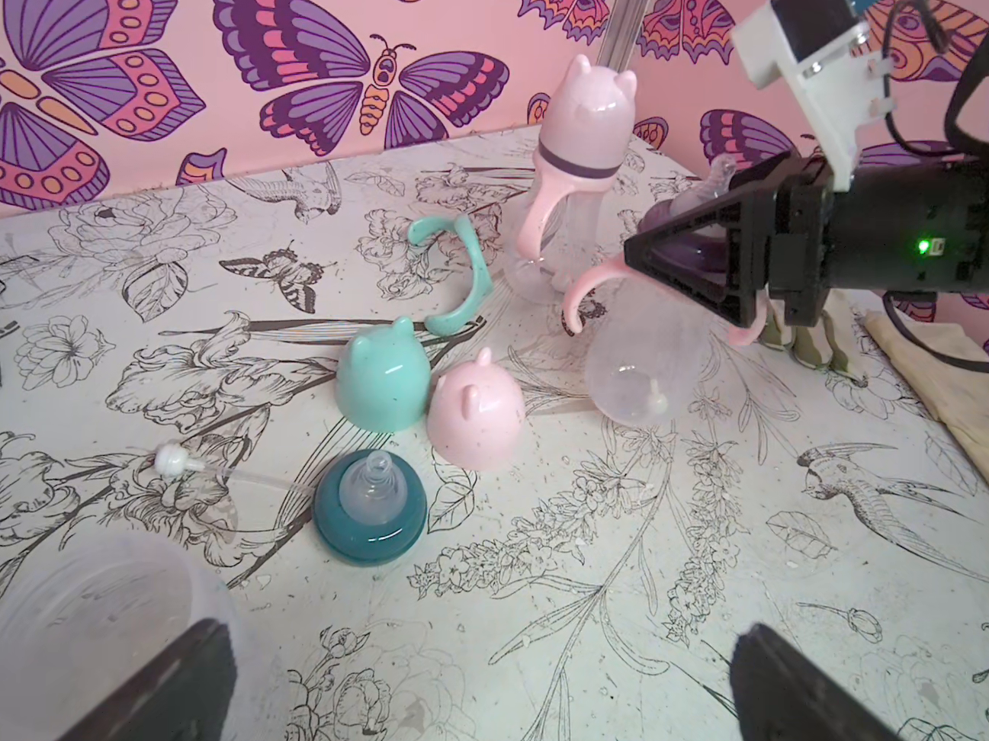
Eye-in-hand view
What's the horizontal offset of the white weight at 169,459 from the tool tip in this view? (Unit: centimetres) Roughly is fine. 18 left
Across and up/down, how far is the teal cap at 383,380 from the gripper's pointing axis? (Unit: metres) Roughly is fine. 0.07 left, 0.08 down
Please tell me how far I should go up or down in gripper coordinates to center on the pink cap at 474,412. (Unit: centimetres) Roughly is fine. 9 down
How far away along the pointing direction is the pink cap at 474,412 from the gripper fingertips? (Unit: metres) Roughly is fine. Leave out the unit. 0.22
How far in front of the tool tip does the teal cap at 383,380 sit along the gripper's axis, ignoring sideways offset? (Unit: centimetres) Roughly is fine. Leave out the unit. 23
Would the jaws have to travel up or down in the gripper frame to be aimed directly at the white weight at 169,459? down
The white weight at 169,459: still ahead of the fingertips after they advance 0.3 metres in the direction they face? Nope
